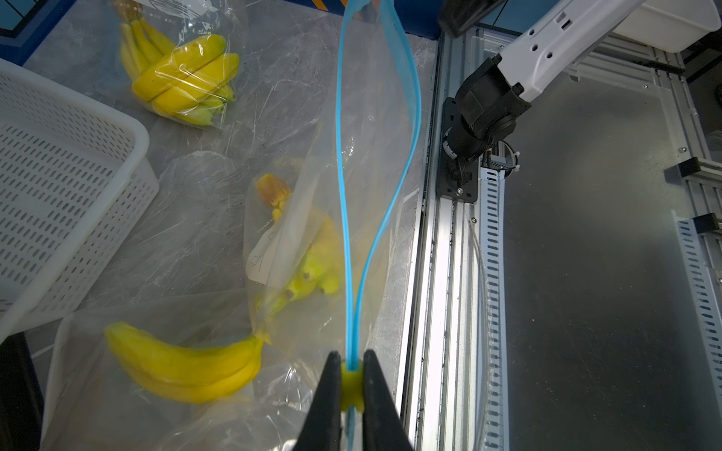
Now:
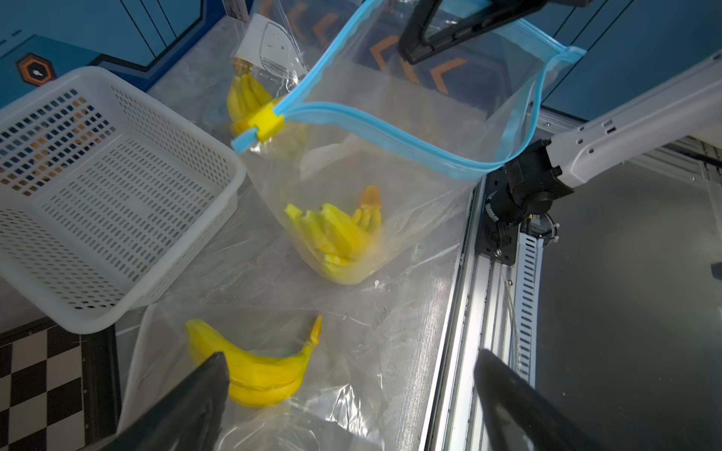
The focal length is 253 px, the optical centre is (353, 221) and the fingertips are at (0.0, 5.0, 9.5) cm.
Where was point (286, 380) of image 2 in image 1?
[233, 368]
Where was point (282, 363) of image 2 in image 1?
[226, 351]
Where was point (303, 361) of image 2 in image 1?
[254, 344]
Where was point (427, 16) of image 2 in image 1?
out of view
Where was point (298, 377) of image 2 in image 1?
[249, 362]
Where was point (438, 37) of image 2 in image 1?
out of view
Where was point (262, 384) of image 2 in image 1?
[203, 378]
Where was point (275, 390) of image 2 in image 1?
[222, 381]
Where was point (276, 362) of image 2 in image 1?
[217, 351]
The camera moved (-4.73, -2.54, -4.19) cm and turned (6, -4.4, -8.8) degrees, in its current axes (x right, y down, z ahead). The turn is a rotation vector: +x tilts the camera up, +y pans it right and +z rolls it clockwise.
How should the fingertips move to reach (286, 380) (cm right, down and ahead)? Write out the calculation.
In image 1: (233, 368)
Lens distortion: small
With the camera's turn undone = (233, 368) rotated by (-6, 4.4, 8.8) degrees = (226, 379)
Shift in x = 226 − 286 = -60 px
Pixels from centre = 226 − 353 = -127 px
Depth = (focal length × move right − pixels from centre × move ahead) ÷ shift = (253 × (-4.73) − (-127) × (-4.19)) ÷ (-60) = (-1196.69 − 532.13) ÷ (-60) = -1728.82 ÷ (-60) = 28.8 cm
Right of the camera ≈ -7.6 cm
Down from the camera ≈ 16.9 cm
Offset = (right, down, depth) − fingertips = (-7.6, 16.9, 28.8) − (0.0, 5.0, 9.5) = (-7.6, 11.9, 19.3) cm
Would closing now pinch that exact spot? no
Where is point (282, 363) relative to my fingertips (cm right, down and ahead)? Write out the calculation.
In image 1: (226, 351)
Lens distortion: small
With the camera's turn undone = (226, 351) rotated by (-6, 4.4, 8.8) degrees = (223, 360)
Shift in x = 223 − 282 = -59 px
Pixels from centre = 223 − 353 = -130 px
Depth = (focal length × move right − pixels from centre × move ahead) ÷ shift = (253 × (-4.73) − (-130) × (-4.19)) ÷ (-59) = (-1196.69 − 544.7) ÷ (-59) = -1741.39 ÷ (-59) = 29.5 cm
Right of the camera ≈ -8.2 cm
Down from the camera ≈ 15.5 cm
Offset = (right, down, depth) − fingertips = (-8.2, 15.5, 29.5) − (0.0, 5.0, 9.5) = (-8.2, 10.5, 20.0) cm
Would closing now pinch that exact spot? no
